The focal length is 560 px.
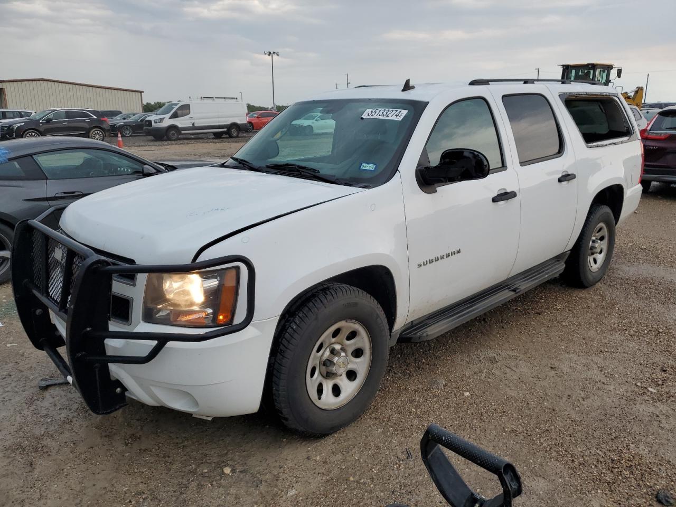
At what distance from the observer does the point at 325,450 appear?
3049mm

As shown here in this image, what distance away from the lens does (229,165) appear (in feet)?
13.4

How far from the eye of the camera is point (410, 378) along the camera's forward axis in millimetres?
3852

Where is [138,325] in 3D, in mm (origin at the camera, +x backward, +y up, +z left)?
(-2551, -327, 915)

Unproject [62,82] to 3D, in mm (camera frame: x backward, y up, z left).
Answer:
(-52844, 16195, 26108)

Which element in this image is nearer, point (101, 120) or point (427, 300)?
point (427, 300)

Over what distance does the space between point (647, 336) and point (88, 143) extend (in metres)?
6.11

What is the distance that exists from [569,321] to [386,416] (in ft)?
7.47

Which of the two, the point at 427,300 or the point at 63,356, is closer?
the point at 427,300

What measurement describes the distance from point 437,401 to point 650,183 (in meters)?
10.8

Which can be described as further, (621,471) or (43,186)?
(43,186)

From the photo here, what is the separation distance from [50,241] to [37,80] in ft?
187

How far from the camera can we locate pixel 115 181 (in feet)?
21.4

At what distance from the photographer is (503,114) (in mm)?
4047

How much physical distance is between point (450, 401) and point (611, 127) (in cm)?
343

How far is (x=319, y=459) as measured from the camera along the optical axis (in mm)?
2973

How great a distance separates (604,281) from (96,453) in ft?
16.5

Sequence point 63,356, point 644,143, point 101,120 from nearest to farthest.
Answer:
point 63,356, point 644,143, point 101,120

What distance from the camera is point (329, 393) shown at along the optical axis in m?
3.07

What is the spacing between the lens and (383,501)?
266 cm

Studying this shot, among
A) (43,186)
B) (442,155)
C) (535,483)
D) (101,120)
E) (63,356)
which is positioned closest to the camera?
(535,483)

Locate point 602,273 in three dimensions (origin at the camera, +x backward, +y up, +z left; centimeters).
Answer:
(-562, -20, -267)

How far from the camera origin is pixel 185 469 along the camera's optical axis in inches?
114
